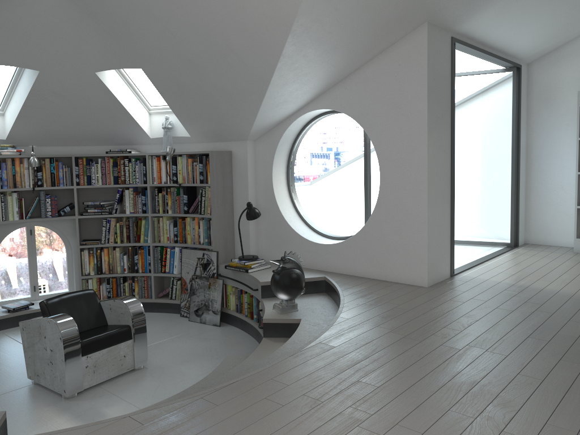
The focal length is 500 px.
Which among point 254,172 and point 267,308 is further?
point 254,172

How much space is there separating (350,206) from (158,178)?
64.2ft

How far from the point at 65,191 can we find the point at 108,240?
86cm

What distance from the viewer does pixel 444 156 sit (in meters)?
4.92

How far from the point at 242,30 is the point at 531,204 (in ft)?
16.0

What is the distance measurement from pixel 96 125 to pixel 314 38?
3374 mm

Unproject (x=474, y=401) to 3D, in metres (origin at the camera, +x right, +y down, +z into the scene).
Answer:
(0.92, 1.00, 2.51)

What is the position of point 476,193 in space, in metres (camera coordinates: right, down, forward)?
(10.18, -0.49, 27.38)

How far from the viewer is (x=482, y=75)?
38.2 metres

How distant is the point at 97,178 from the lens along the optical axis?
6.35 m

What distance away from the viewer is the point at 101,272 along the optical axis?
646 cm

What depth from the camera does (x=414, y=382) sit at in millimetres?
2747

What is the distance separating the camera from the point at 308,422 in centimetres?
235

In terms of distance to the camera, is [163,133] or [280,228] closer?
[280,228]

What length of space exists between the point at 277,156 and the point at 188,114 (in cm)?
116

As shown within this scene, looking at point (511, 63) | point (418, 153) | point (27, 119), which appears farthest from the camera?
point (511, 63)

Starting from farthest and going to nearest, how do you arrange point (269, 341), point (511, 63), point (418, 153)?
point (511, 63), point (418, 153), point (269, 341)

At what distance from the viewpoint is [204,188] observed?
240 inches

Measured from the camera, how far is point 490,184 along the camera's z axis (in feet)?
89.1

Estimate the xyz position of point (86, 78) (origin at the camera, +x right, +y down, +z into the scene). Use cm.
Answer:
(-223, -136, 552)

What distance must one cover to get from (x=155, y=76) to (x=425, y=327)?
3717 mm

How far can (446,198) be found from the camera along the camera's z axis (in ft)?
16.4

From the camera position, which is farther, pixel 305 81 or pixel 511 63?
pixel 511 63
